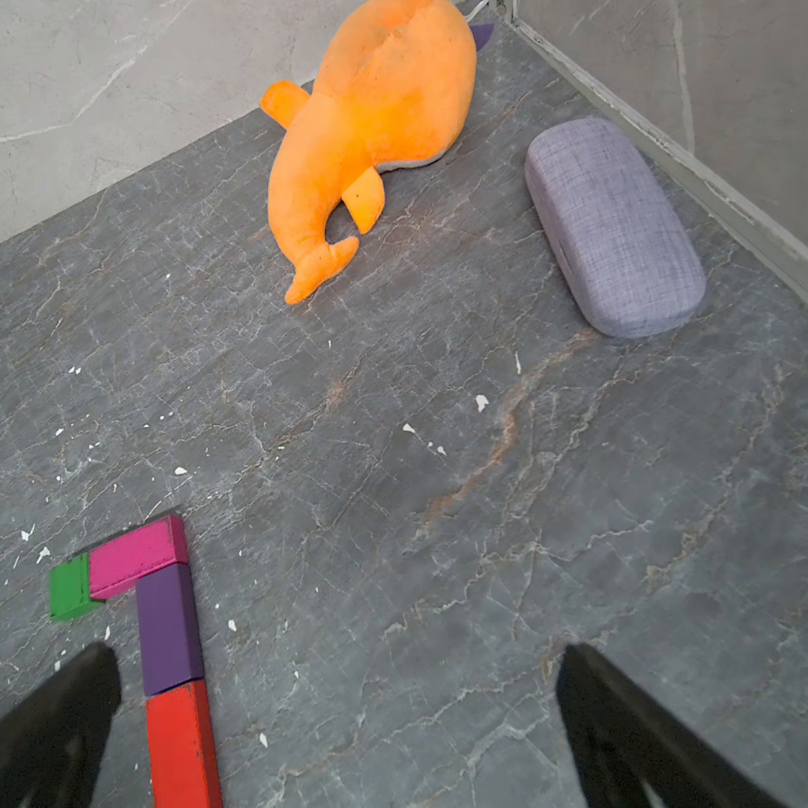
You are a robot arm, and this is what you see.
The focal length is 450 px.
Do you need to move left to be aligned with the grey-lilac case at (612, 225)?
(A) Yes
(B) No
B
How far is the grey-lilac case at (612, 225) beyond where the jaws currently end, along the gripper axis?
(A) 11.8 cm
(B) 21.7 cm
B
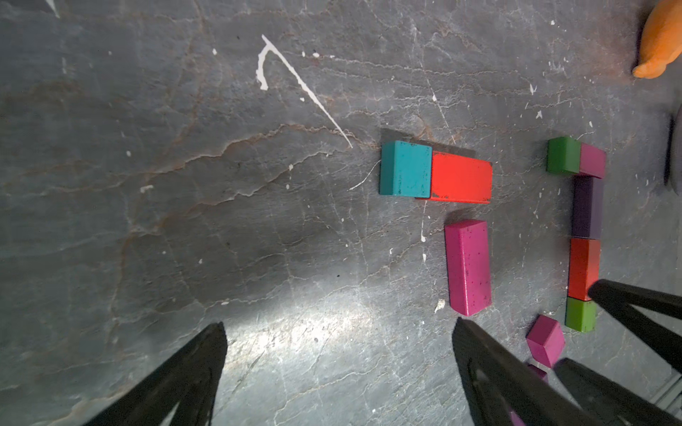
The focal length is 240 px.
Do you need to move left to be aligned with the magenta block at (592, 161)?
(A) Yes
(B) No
B
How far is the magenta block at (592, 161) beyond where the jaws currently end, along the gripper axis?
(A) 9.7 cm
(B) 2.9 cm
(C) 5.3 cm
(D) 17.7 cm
D
